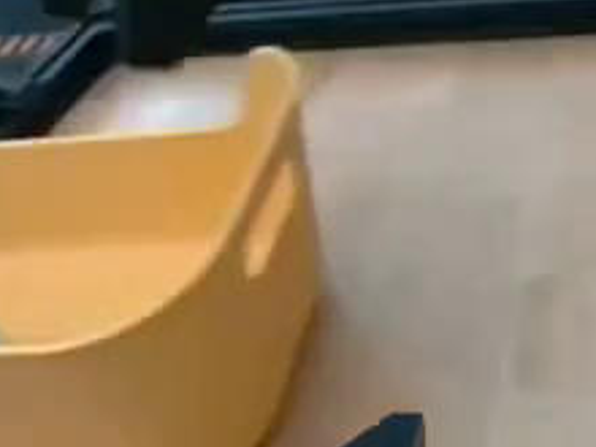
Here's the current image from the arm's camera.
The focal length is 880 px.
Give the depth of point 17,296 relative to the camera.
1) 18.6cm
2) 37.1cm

2

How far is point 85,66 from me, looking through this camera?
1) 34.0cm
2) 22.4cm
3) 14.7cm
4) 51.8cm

4

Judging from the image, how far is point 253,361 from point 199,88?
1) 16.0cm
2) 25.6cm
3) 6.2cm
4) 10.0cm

2

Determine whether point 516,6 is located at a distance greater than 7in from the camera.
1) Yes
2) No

1

